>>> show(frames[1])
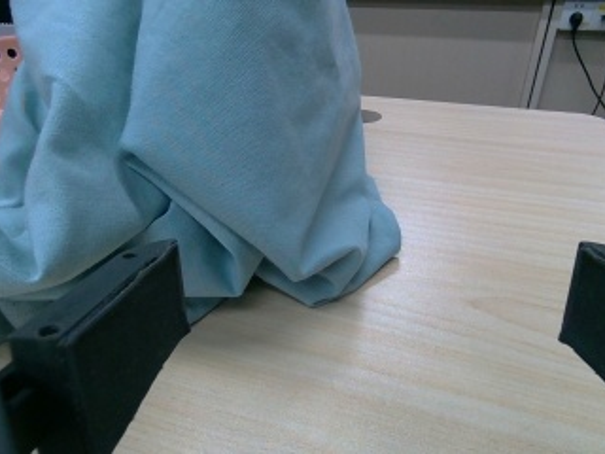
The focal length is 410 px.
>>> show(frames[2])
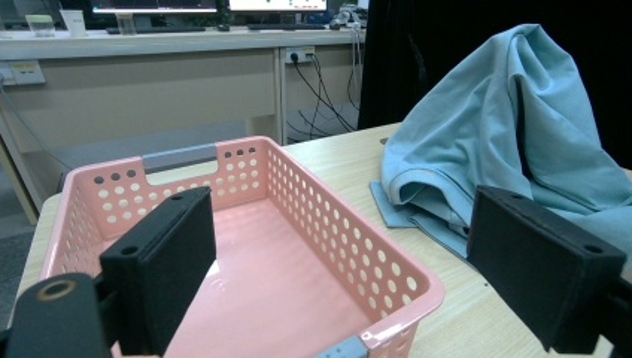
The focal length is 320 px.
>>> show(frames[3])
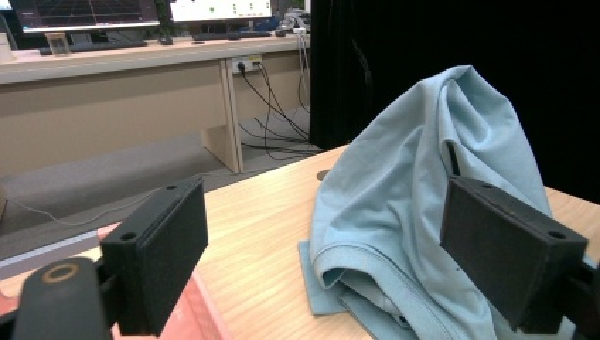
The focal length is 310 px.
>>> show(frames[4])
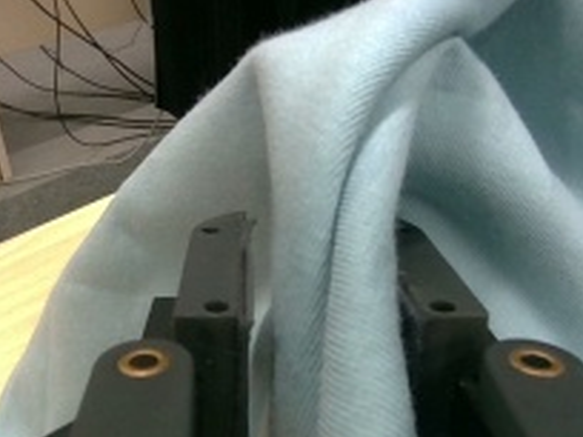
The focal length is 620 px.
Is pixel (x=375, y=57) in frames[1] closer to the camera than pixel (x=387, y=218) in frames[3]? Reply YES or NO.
NO
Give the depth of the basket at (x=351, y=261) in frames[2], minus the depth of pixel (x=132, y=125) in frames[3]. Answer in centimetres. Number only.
-117.4
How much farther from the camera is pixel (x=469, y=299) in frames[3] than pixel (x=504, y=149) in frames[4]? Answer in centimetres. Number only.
16.0
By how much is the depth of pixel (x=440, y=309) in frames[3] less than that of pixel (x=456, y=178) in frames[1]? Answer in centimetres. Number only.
4.8
